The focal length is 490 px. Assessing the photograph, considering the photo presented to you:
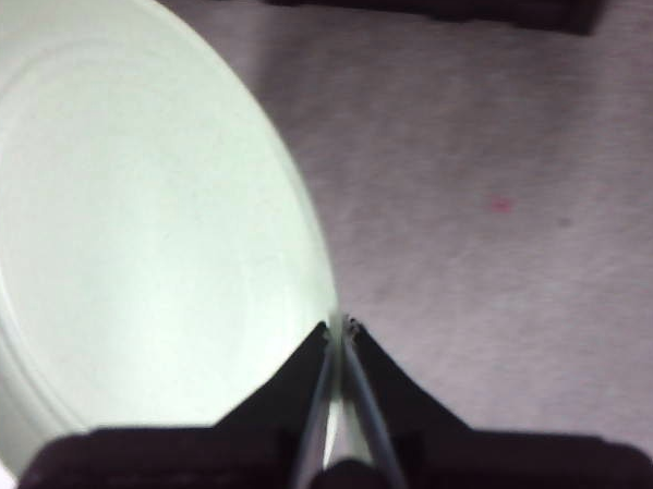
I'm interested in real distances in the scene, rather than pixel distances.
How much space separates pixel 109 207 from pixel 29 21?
0.196ft

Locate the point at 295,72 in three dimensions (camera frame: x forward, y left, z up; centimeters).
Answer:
(33.6, 2.1, 11.8)

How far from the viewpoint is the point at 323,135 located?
0.333 meters

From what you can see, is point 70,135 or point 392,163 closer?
point 70,135

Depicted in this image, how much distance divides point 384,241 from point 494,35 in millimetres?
143

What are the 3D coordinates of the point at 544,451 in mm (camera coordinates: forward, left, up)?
(56, -25, -24)

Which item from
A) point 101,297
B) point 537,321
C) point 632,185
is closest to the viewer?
point 101,297

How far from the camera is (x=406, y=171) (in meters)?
0.316

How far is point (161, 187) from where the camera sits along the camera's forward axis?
0.158 metres

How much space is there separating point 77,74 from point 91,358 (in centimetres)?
9.8

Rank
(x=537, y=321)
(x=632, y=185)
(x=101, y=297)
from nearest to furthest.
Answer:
(x=101, y=297)
(x=632, y=185)
(x=537, y=321)

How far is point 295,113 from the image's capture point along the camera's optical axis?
1.109 ft

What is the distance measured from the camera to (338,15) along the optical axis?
0.323m

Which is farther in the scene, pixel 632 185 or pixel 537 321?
pixel 537 321

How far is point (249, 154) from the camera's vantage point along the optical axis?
14.6 cm

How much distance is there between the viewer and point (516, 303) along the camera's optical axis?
301 millimetres

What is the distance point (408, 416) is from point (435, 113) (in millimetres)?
256

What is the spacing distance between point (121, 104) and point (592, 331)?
275 millimetres

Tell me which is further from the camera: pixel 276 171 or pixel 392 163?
pixel 392 163

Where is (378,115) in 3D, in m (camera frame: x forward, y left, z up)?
(0.319, -0.034, 0.084)

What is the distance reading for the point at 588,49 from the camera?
0.278 meters

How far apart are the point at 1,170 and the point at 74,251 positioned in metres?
0.037

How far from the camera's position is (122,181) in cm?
16.2
